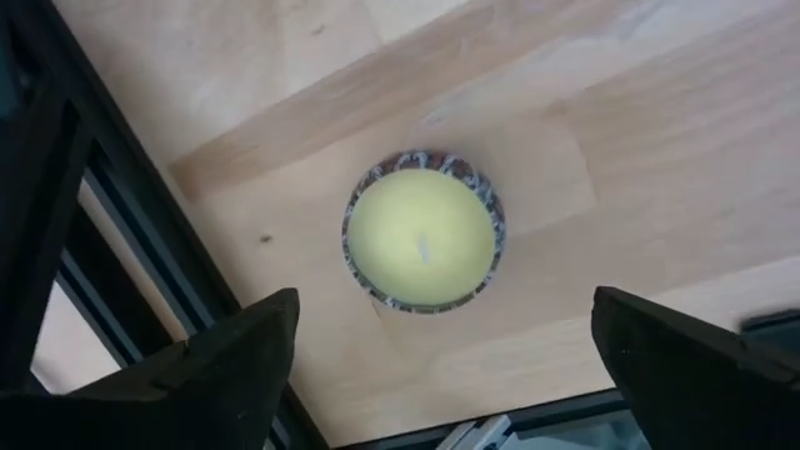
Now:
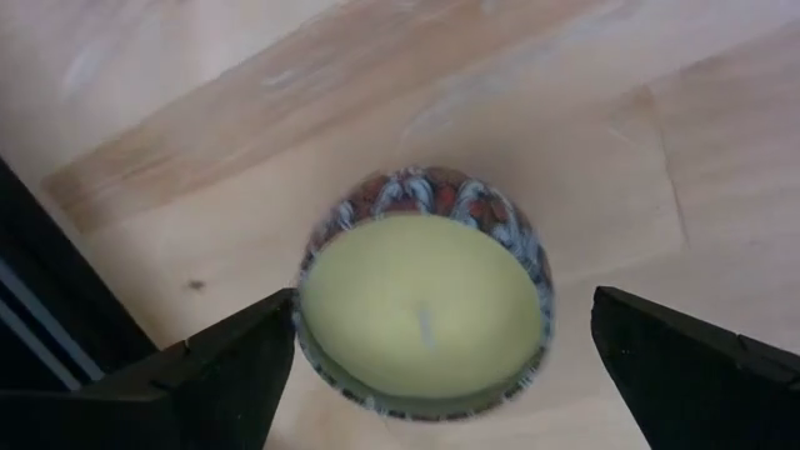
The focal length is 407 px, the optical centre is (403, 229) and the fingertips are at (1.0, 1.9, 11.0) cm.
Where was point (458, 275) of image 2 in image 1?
[445, 208]
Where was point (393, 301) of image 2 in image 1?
[406, 227]
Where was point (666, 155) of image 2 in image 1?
[579, 144]
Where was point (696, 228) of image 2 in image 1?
[604, 191]
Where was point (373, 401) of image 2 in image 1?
[390, 300]
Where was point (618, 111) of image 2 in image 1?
[546, 116]
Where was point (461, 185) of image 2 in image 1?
[447, 156]
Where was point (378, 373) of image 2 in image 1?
[393, 282]
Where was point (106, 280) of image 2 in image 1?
[201, 238]
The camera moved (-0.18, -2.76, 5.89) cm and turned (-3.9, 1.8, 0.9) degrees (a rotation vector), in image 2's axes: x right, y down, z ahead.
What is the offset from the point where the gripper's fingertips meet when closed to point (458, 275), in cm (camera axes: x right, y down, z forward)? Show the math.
Same point in image 1: (445, 208)
Lens distortion: small
Without the rotation = (445, 208) rotated by (3.9, -1.8, -0.9) degrees = (432, 180)
Shift in y = 180 - 275 = -95 px
Pixels from centre = 180 - 229 = -49 px
Depth = (focal length × move down - pixels from centre × move ahead) / shift = (407 × (-2.76) - (-49) × 5.89) / (-95) = (-1123.32 - (-288.61)) / (-95) = -834.71 / (-95) = 8.8 cm
Right of the camera = (x - centre x) × depth / focal length = (458 - 403) × 8.8 / 407 = 1.2 cm
Down from the camera = (y - centre y) × depth / focal length = (275 - 229) × 8.8 / 407 = 1.0 cm
From the fingertips = (right, down, depth) - fingertips = (1.2, 1.0, 8.8) - (1.0, 1.9, 11.0) = (0.2, -0.9, -2.2) cm
Between the fingers? maybe
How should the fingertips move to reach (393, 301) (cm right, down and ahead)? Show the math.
Same point in image 1: (406, 227)
Lens distortion: small
Without the rotation = (406, 227) rotated by (3.9, -1.8, -0.9) degrees = (393, 199)
Shift in y = 199 - 301 = -102 px
Pixels from centre = 199 - 229 = -30 px
Depth = (focal length × move down - pixels from centre × move ahead) / shift = (407 × (-2.76) - (-30) × 5.89) / (-102) = (-1123.32 - (-176.7)) / (-102) = -946.62 / (-102) = 9.3 cm
Right of the camera = (x - centre x) × depth / focal length = (393 - 403) × 9.3 / 407 = -0.2 cm
Down from the camera = (y - centre y) × depth / focal length = (301 - 229) × 9.3 / 407 = 1.6 cm
From the fingertips = (right, down, depth) - fingertips = (-0.2, 1.6, 9.3) - (1.0, 1.9, 11.0) = (-1.2, -0.3, -1.7) cm
Between the fingers? yes
